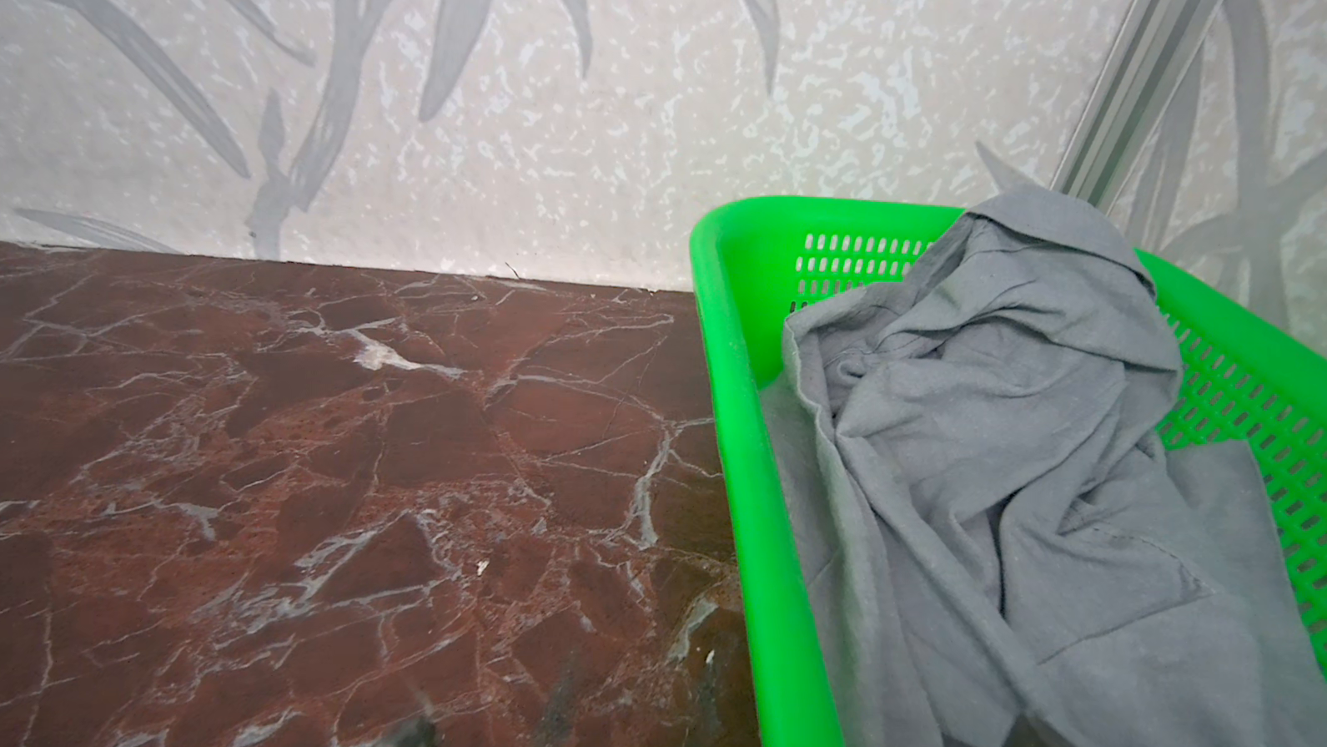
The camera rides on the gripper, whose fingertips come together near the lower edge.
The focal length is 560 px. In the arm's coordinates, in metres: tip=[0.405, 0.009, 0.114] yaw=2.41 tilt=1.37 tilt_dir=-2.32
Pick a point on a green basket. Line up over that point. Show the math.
Green basket: at (738, 453)
Going straight down, the gripper lands: below the image
Offset right in the image ≈ 0.010 m
Offset up in the image ≈ 0.077 m
Image right, in the arm's axes = (cos(yaw), sin(yaw)) = (cos(2.41), sin(2.41)) = (-0.744, 0.668)
Image up, in the arm's axes = (-sin(yaw), cos(yaw)) = (-0.668, -0.744)
Move = offset right × image right + offset up × image up = 0.010 × (-0.744, 0.668) + 0.077 × (-0.668, -0.744) = (-0.059, -0.051) m
New position = tip + move = (0.405, 0.009) + (-0.059, -0.051) = (0.346, -0.042) m
Distance to move = √((-0.059)² + (-0.051)²) = 0.078 m
Lined up before the move (within 0.02 m)? 0.078 ≥ 0.02, so no
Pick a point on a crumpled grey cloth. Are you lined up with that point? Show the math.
Crumpled grey cloth: at (1015, 481)
Going straight down, the gripper lands: below the image
Offset right in the image ≈ 0.141 m
Offset up in the image ≈ 0.135 m
Image right, in the arm's axes = (cos(yaw), sin(yaw)) = (cos(2.41), sin(2.41)) = (-0.744, 0.668)
Image up, in the arm's axes = (-sin(yaw), cos(yaw)) = (-0.668, -0.744)
Move = offset right × image right + offset up × image up = 0.141 × (-0.744, 0.668) + 0.135 × (-0.668, -0.744) = (-0.195, -0.006) m
New position = tip + move = (0.405, 0.009) + (-0.195, -0.006) = (0.210, 0.003) m
Distance to move = √((-0.195)² + (-0.006)²) = 0.195 m
Lined up (within 0.02 m)? 0.195 ≥ 0.02, so no
